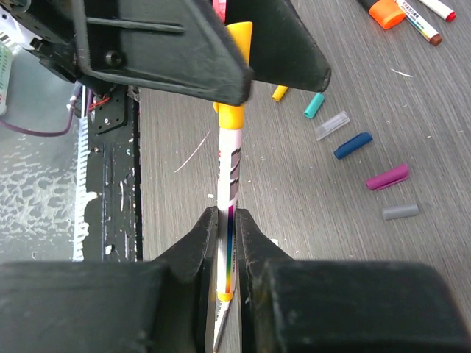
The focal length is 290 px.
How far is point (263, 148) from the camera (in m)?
0.372
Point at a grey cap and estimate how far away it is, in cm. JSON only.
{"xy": [400, 212], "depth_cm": 28.3}
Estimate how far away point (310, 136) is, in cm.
35.1
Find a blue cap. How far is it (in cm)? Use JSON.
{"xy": [352, 145], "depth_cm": 31.7}
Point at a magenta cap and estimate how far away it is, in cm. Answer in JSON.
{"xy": [388, 176], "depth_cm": 29.4}
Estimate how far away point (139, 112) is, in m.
0.491
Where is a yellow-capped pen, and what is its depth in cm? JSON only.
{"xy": [229, 169], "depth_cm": 13.1}
